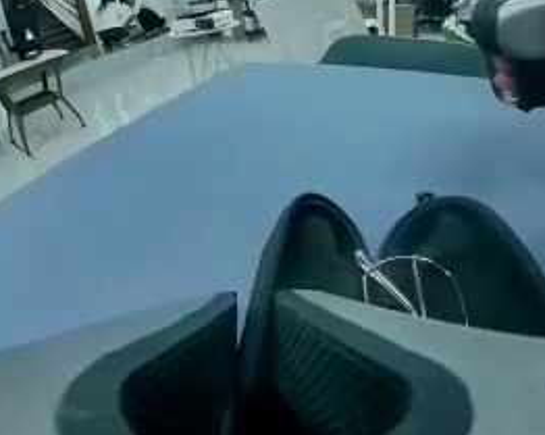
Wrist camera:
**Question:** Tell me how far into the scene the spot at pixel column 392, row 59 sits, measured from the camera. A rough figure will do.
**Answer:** 48 cm

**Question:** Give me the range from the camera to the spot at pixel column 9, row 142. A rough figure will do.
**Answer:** 242 cm

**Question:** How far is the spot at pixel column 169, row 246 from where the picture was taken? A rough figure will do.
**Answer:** 23 cm

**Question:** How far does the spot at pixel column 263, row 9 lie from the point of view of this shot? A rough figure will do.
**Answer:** 66 cm

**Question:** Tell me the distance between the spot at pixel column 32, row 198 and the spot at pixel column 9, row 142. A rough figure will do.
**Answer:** 321 cm

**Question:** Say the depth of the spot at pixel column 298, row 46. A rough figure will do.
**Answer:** 71 cm

